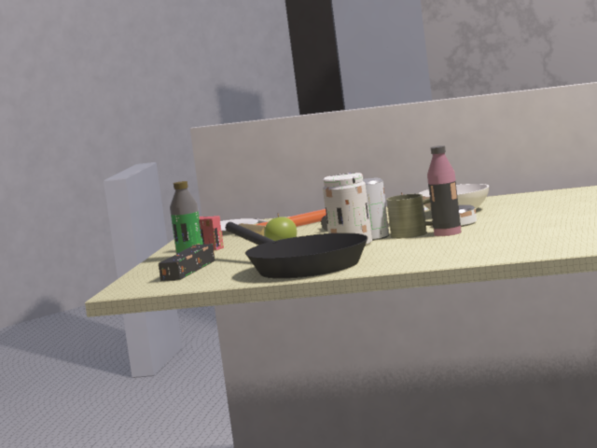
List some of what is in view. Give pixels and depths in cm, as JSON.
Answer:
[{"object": "jar", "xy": [347, 204], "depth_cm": 346.2}]

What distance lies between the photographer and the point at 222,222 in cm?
400.0

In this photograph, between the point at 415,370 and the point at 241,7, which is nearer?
the point at 415,370

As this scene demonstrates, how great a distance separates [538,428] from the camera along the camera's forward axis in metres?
4.182

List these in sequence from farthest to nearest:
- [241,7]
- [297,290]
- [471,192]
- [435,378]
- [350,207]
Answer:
[241,7], [435,378], [471,192], [350,207], [297,290]

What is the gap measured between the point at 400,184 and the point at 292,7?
2.550 meters

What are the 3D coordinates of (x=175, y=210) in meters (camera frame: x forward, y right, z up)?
(3.606, -0.256, 0.028)

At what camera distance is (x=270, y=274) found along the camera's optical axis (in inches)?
128.49

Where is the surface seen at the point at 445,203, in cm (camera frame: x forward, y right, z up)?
(347.8, 29.6, 4.0)

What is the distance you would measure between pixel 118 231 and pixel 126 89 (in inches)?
70.58

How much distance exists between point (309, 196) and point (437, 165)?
757 mm

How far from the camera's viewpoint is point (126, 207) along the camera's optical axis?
5761 millimetres

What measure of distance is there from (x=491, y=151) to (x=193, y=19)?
3794 mm

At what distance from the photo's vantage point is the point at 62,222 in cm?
725.9

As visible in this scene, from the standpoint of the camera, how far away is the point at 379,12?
7.637 meters

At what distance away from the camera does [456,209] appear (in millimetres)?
3490

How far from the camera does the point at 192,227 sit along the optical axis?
361.1cm

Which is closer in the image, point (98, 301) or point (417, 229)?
point (98, 301)
